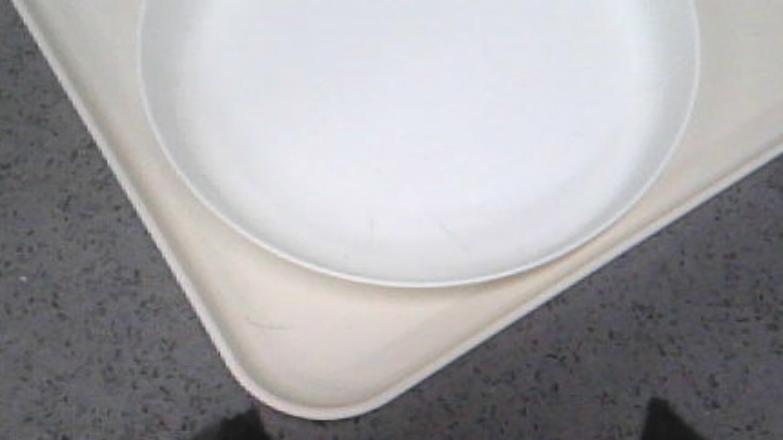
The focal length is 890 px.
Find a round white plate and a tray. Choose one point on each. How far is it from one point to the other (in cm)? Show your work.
Round white plate: pixel (419, 84), depth ≈ 31.0 cm
Tray: pixel (317, 346), depth ≈ 27.5 cm
Offset in the image plane ≈ 9.3 cm
Depth offset = 31.0 - 27.5 = 3.5 cm
Total distance = sqrt(offset in the image plane^2 + depth offset^2) = sqrt(9.3^2 + 3.5^2) = 9.9 cm
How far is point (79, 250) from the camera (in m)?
0.288
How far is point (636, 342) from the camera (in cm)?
27.9
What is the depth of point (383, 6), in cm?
32.3
